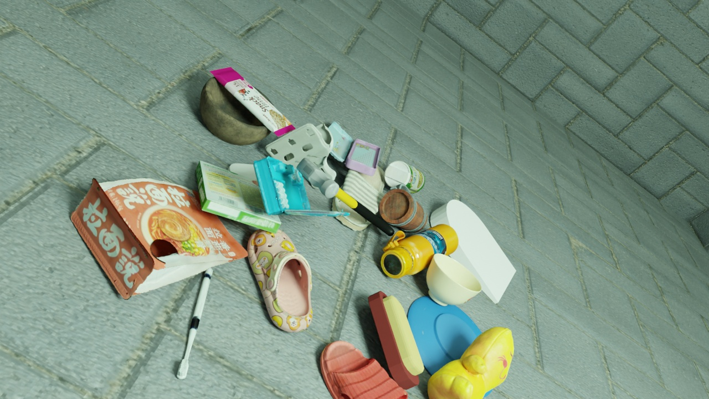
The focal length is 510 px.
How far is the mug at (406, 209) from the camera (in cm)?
115.8
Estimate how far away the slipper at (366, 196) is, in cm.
117.2
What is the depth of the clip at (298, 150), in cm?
108.3
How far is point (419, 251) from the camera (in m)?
1.073
